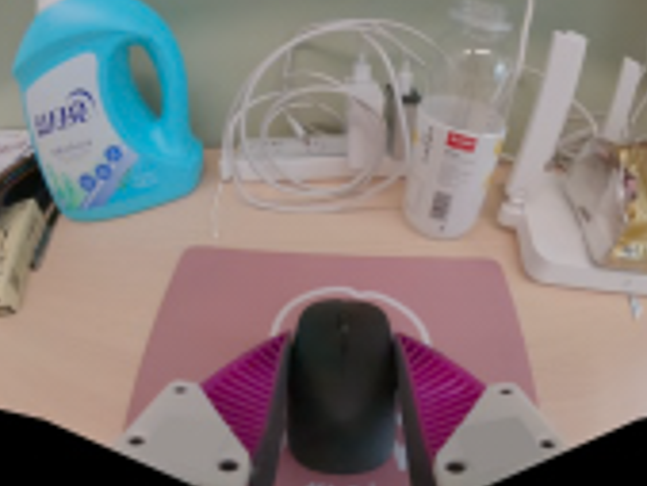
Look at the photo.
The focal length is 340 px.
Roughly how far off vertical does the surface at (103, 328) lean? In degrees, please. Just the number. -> 90
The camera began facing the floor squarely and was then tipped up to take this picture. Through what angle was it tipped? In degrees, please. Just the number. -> 42
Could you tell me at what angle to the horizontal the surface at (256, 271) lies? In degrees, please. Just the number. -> 2
